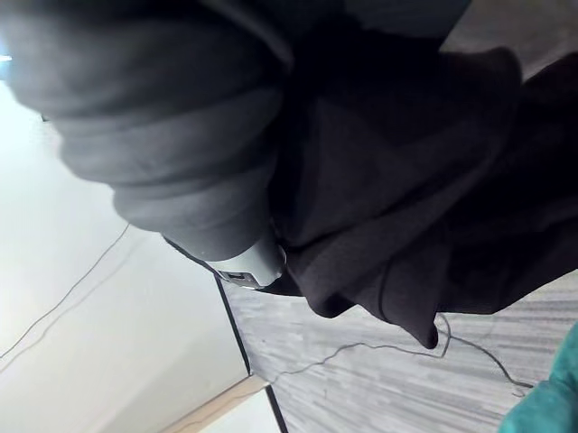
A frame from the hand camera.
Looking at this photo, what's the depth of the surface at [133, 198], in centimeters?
About 7 cm from the camera.
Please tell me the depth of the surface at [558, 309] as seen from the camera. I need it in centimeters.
I'd say 54 cm.
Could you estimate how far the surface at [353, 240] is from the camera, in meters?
It's 0.08 m away.
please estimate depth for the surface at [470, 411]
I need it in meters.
About 0.78 m from the camera.
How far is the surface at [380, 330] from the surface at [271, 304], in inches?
roughly 36 in
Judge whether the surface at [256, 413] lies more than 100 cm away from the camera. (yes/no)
yes
